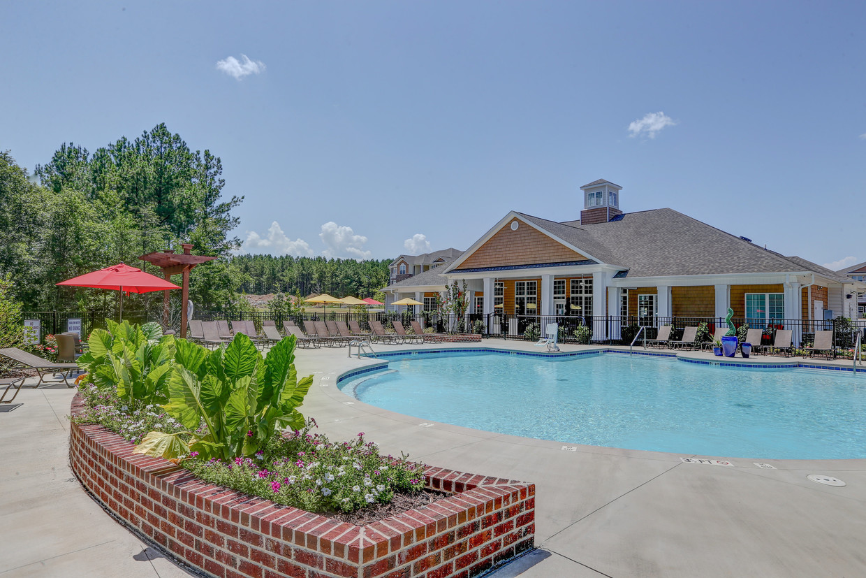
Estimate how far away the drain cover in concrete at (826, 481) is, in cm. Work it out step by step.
Opposite edges: (807, 476), (846, 484)
Actual size ≈ 33.0 cm
Apparent size = √((846 - 807)² + (484 - 476)²) = 40 px
Focal length ≈ 450 px
Distance = focal length × actual size / apparent size = 450 × 33.0 / 40 = 371.2 cm
